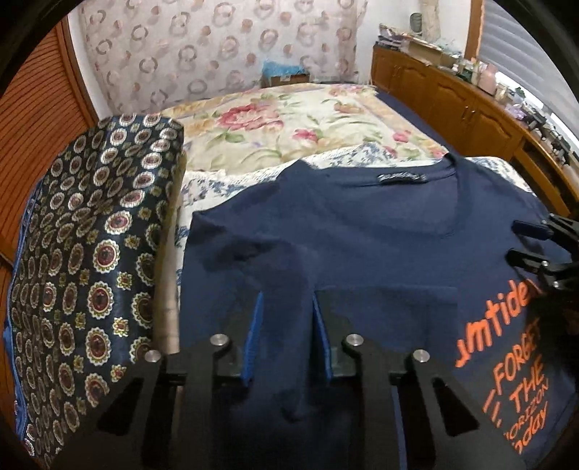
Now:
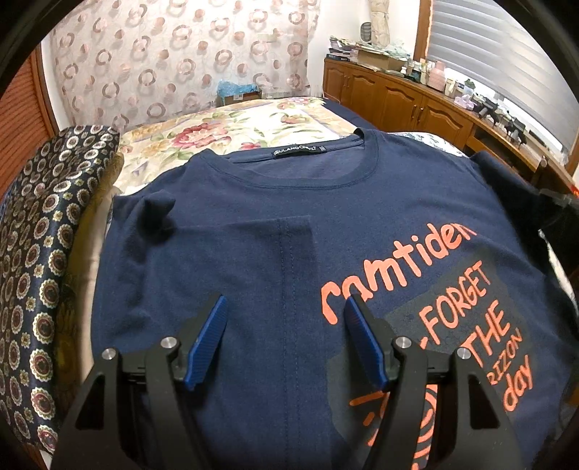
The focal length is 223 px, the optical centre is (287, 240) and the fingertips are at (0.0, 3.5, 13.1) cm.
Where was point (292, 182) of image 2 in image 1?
[404, 224]
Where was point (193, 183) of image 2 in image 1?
[294, 208]
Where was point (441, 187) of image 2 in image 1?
[518, 235]
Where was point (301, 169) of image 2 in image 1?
[408, 204]
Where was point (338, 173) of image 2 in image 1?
[441, 213]
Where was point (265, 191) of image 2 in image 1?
[380, 233]
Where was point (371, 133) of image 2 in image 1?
[463, 163]
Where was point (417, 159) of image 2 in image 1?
[498, 198]
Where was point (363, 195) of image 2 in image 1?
[463, 245]
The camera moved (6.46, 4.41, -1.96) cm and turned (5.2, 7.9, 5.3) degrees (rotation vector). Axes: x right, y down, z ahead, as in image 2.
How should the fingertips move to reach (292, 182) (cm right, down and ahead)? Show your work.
Match in image 1: (404, 224)
Lens distortion: too large to triangulate
Depth by eye ≈ 18.9 cm
Right of the camera = (x − centre x) × depth ÷ focal length = (292 − 287) × 18.9 ÷ 223 = 0.4 cm
Down from the camera = (y − centre y) × depth ÷ focal length = (182 − 240) × 18.9 ÷ 223 = -4.9 cm
Offset = (right, down, depth) − fingertips = (0.4, -4.9, 18.9) − (0.0, 3.5, 13.1) = (0.4, -8.4, 5.8) cm
Would closing now pinch that exact spot? no
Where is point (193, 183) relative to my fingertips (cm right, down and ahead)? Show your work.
Match in image 1: (294, 208)
Lens distortion: too large to triangulate
Depth by eye ≈ 18.5 cm
Right of the camera ≈ -8.5 cm
Down from the camera ≈ -5.2 cm
Offset = (right, down, depth) − fingertips = (-8.5, -5.2, 18.5) − (0.0, 3.5, 13.1) = (-8.5, -8.7, 5.4) cm
Would closing now pinch that exact spot? no
